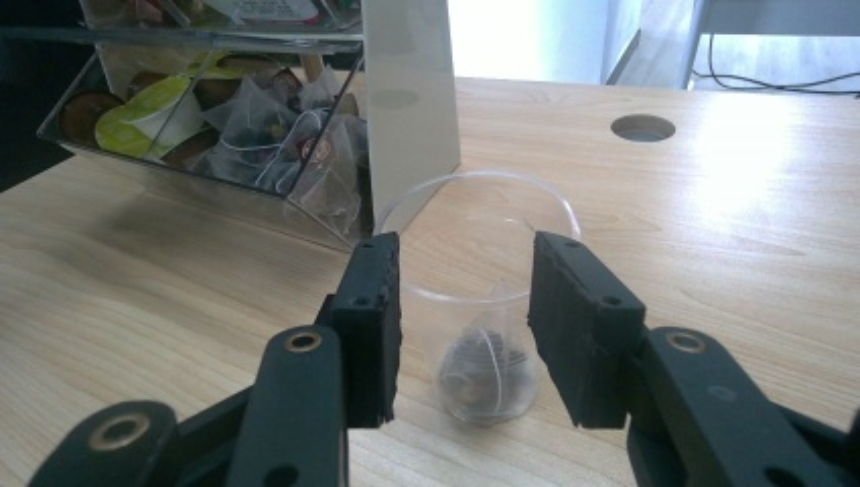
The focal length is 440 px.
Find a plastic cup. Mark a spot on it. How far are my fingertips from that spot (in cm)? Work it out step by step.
Where the fingertips would meet: pixel (464, 268), depth ≈ 11.2 cm
Plastic cup: pixel (491, 390), depth ≈ 17.0 cm
Forward = object depth - fingertip depth = 17.0 - 11.2 = 5.8 cm
Right of the fingertips ≈ 1.5 cm
Down from the fingertips ≈ 5.1 cm
Straight-line distance = √(forward² + right² + down²) = √(5.8² + 1.5² + 5.1²) = 7.9 cm
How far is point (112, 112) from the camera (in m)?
0.319
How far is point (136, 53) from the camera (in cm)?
35.4
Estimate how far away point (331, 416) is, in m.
0.055
